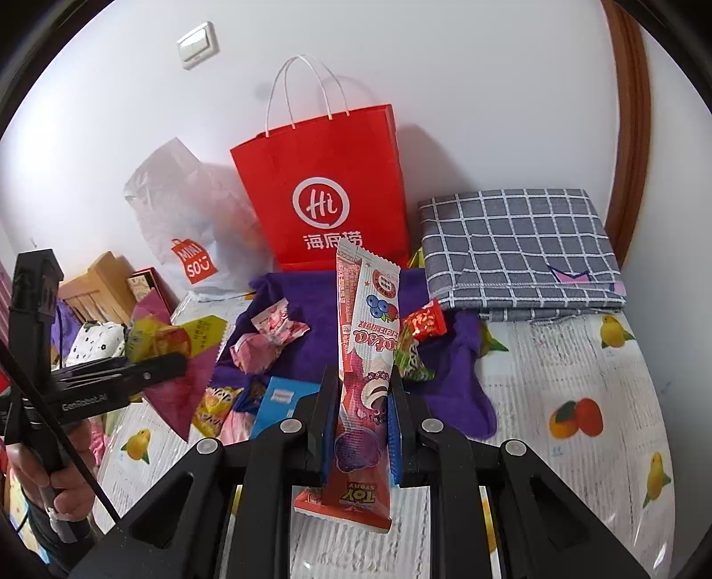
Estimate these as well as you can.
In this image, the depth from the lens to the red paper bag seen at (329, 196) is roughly 14.2 in.
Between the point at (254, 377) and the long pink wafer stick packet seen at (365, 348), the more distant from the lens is the point at (254, 377).
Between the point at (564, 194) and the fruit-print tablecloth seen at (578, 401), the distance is 14.0 in.
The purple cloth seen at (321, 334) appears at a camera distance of 15.7 in.
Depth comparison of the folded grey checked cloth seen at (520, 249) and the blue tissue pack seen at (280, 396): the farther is the folded grey checked cloth.
